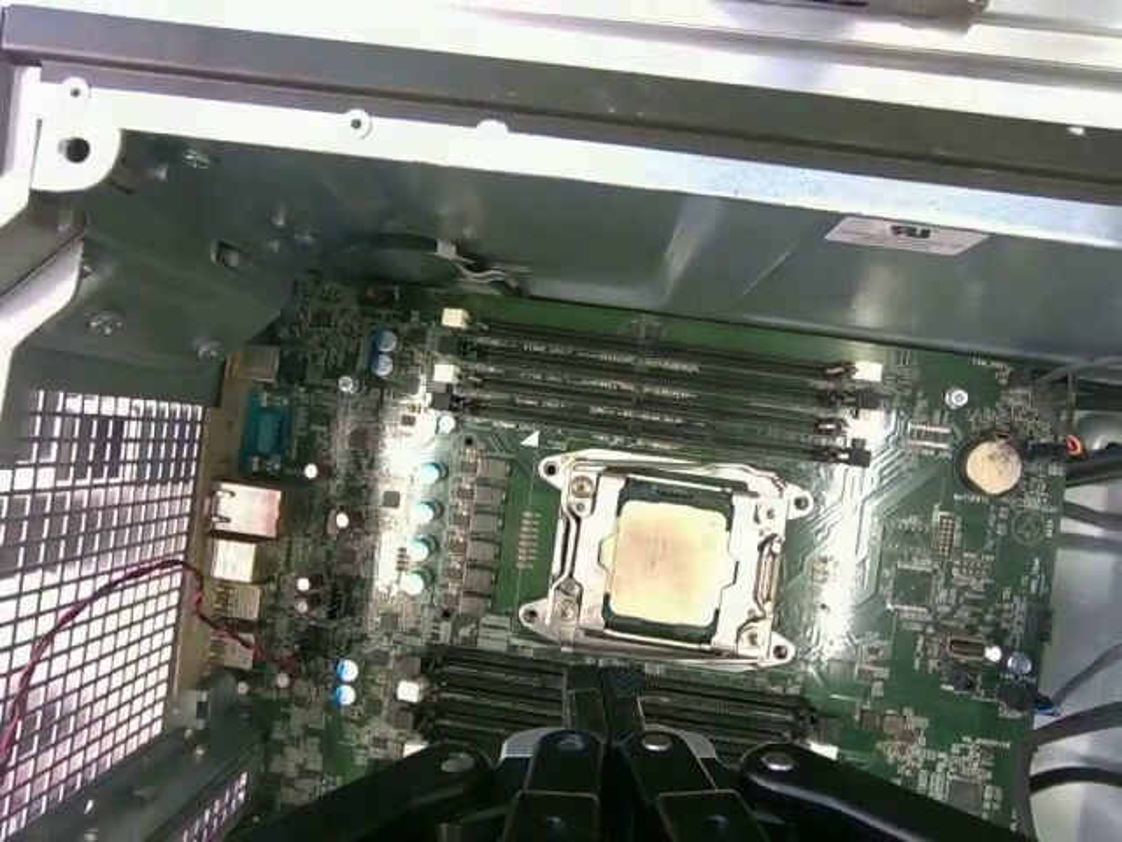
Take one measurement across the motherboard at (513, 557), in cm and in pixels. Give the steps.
Real span ≈ 30.7 cm
Endpoints: (214, 538), (1049, 593)
Span in pixels = sqrt((1049 - 214)^2 + (593 - 538)^2) = 837 px
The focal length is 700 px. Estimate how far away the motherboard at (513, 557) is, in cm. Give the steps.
Distance from the camera = focal length * real span / span in pixels = 700 * 30.7 / 837 = 25.7 cm
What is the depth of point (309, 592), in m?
0.266
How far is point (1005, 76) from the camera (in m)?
0.139
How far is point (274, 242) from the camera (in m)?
0.207
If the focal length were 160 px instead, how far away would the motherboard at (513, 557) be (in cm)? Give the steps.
Distance from the camera = focal length * real span / span in pixels = 160 * 30.7 / 837 = 5.9 cm
